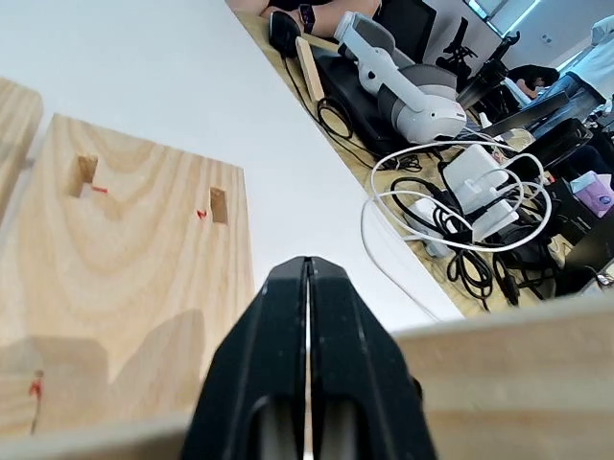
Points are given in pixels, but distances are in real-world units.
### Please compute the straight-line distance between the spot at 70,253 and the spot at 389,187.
About 362 millimetres.

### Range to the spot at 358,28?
About 529 millimetres.

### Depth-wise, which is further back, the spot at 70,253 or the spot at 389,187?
The spot at 389,187.

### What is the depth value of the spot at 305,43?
About 491 millimetres.

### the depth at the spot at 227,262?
About 183 millimetres.

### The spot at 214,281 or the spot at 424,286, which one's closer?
The spot at 214,281.

